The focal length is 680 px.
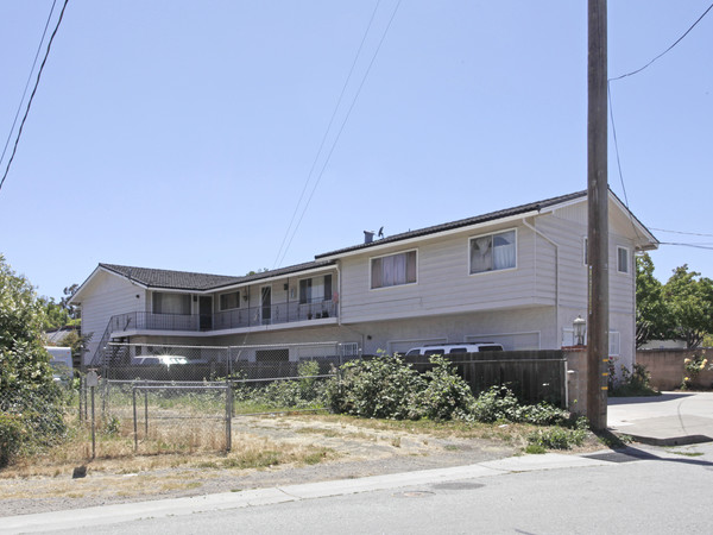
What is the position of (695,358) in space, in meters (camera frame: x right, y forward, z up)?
(12.62, 25.23, -3.38)

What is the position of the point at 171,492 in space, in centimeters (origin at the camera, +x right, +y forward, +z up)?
(-234, 858, -285)

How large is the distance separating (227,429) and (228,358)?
807cm

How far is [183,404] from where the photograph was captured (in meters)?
16.8

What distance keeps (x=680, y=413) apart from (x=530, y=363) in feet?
14.0

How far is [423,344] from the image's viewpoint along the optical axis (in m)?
24.6

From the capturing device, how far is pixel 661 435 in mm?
12758

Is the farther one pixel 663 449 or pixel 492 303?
pixel 492 303

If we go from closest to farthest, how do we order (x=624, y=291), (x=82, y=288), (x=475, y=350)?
(x=475, y=350)
(x=624, y=291)
(x=82, y=288)

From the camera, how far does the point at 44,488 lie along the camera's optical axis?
29.2 ft

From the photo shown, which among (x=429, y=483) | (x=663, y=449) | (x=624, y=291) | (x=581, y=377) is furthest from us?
(x=624, y=291)

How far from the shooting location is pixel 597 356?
12.8m

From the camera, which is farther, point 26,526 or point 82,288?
point 82,288

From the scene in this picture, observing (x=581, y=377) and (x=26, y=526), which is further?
(x=581, y=377)

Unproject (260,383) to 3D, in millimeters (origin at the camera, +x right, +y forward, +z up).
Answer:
(-3209, 22750, -3888)

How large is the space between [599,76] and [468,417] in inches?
304

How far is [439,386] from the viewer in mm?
16375

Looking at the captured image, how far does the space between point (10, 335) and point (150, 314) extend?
24.3 metres

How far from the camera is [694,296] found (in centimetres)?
3916

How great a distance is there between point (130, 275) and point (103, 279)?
4.81 m

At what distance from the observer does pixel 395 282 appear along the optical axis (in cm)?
2505

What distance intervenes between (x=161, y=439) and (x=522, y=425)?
7.34m

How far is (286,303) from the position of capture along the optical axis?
105ft
